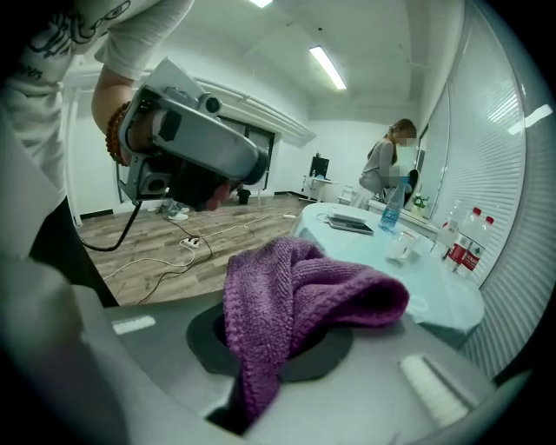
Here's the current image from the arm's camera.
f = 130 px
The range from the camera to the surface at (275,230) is 77.6 in.
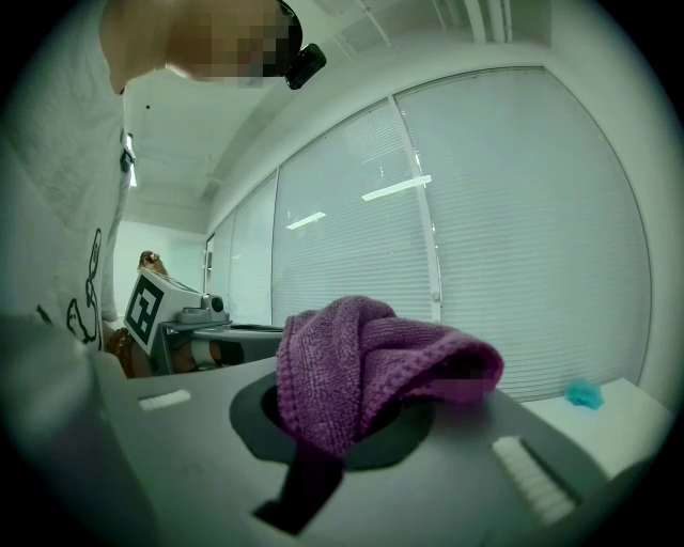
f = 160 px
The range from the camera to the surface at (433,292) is 22.7 in.
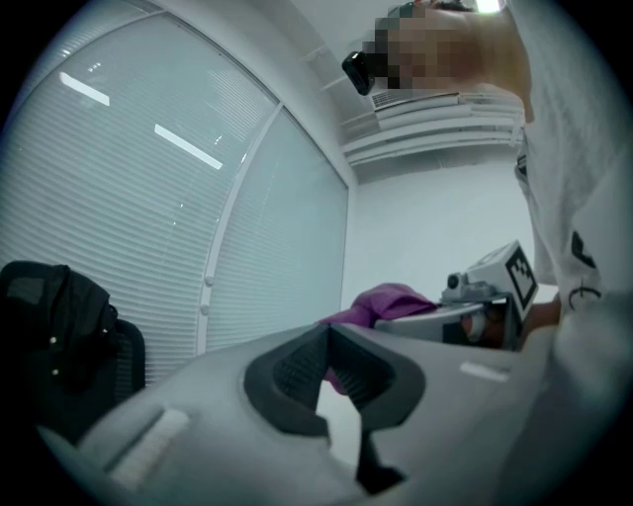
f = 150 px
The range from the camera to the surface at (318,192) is 46.6 in.
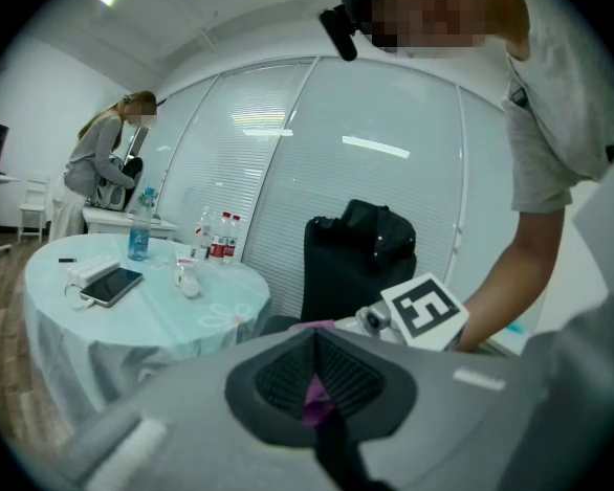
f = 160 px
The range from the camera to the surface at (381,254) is 23.1 in.
